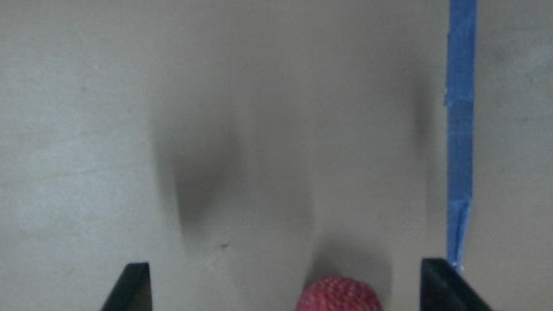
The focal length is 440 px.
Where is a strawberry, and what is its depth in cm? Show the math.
Position in the image: (339, 307)
Opposite edges: (296, 307), (380, 307)
Size in pixels = 380 - 296 = 84 px
Real size ≈ 3.0 cm
Depth = focal length · real size / size in pixels = 440 · 3.0 / 84 = 15.7 cm
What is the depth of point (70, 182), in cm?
16.2
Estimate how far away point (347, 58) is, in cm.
15.9
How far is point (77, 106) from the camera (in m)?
0.16
